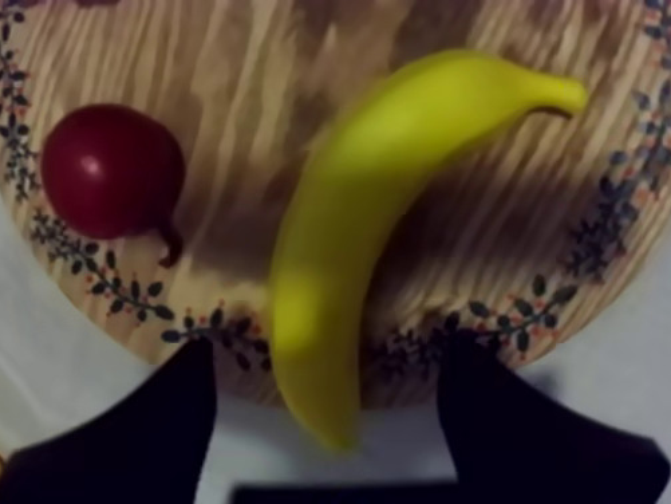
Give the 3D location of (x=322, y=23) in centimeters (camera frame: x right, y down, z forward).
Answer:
(-0.5, -9.0, 19.1)

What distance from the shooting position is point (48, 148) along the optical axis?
0.549ft

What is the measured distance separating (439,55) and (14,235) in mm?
223

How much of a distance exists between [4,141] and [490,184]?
0.22 metres

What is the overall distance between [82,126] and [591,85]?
18.7 centimetres

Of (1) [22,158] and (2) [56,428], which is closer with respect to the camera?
(1) [22,158]

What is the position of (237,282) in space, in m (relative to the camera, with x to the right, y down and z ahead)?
(-0.040, 0.012, 0.210)

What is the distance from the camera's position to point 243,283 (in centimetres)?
21.0

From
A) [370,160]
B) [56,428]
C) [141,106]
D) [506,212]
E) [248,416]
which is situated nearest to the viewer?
[370,160]

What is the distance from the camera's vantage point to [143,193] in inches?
7.01

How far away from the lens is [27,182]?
0.21 metres

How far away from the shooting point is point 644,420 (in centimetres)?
19.5

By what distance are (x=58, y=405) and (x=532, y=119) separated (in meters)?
0.28

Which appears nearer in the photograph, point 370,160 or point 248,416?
point 370,160

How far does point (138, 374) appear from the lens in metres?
0.23

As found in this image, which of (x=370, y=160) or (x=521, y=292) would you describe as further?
(x=521, y=292)

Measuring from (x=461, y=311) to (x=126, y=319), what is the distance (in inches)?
5.63

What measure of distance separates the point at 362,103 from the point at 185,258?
0.327ft

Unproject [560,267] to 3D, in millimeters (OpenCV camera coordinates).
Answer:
(85, 6, 182)

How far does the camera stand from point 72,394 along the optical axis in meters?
0.25

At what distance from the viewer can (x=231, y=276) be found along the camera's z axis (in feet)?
0.69

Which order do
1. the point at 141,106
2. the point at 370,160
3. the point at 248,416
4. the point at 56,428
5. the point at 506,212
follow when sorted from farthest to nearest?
the point at 56,428 > the point at 248,416 > the point at 141,106 > the point at 506,212 > the point at 370,160

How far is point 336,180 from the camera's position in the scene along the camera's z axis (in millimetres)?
161
